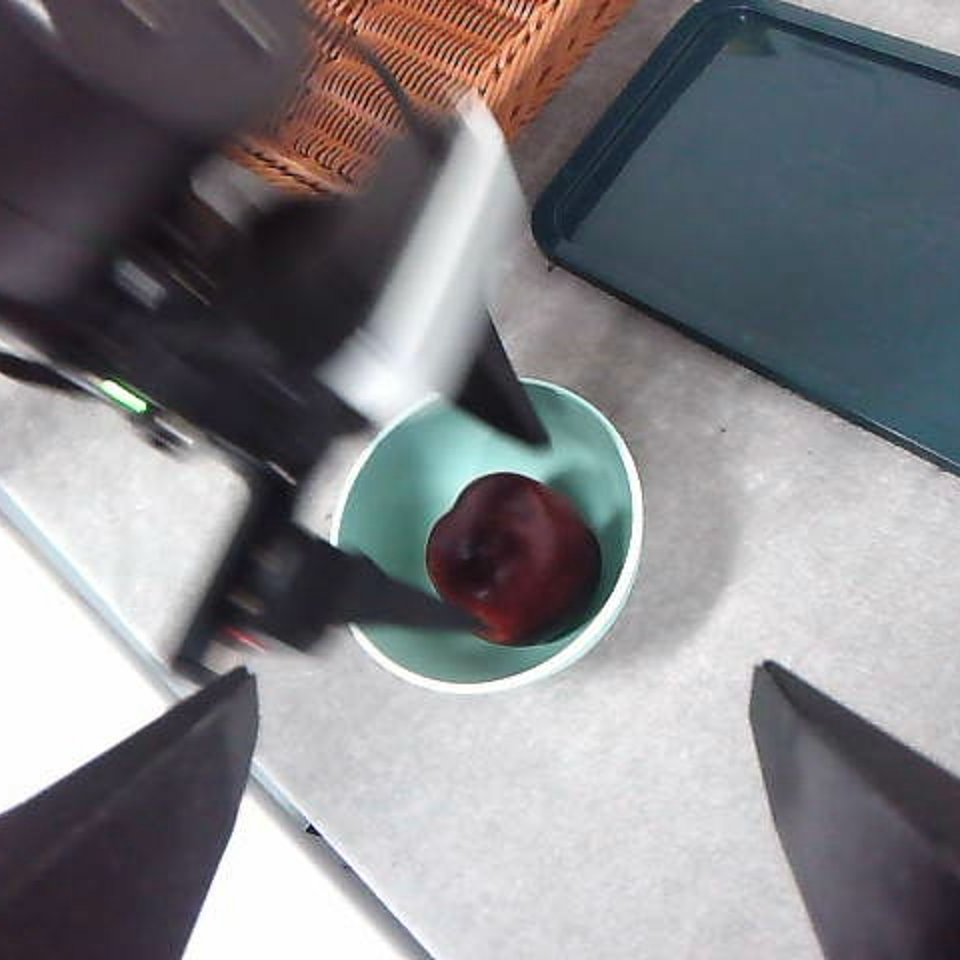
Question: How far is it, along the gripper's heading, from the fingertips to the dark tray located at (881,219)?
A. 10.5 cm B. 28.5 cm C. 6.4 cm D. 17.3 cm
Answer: B

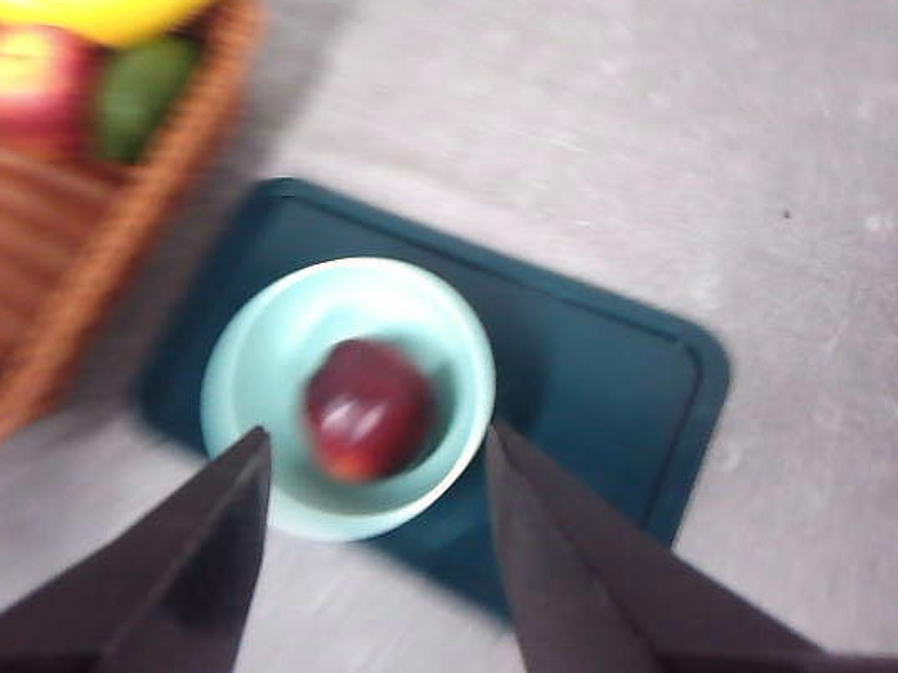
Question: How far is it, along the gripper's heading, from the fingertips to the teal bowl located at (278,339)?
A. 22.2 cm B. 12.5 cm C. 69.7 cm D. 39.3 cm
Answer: A

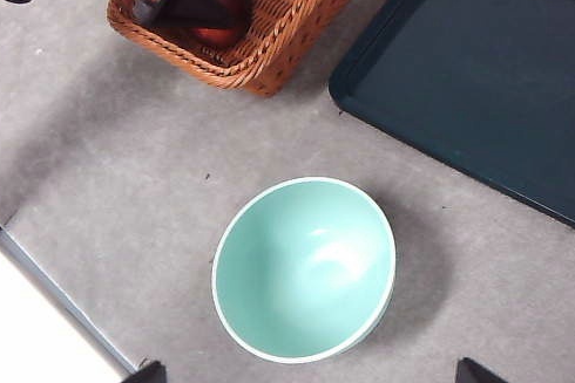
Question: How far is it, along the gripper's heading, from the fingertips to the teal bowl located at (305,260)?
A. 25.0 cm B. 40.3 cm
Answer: A

